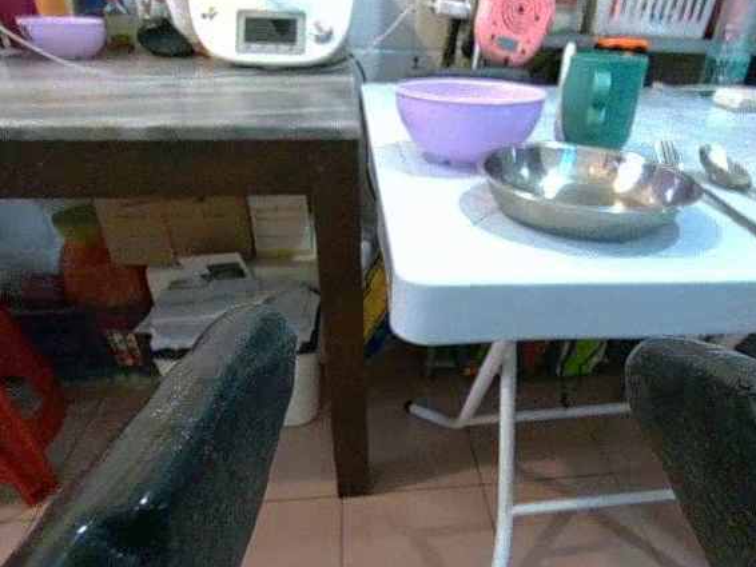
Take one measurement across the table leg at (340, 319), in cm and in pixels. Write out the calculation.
True span ~ 6.0 cm
Endpoints: (323, 320), (362, 318)
Span in pixels = sqrt((362 - 323)**2 + (320 - 318)**2) = 39 px
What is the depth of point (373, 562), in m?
0.951
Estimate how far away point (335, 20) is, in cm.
96.6
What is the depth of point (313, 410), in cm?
123.9
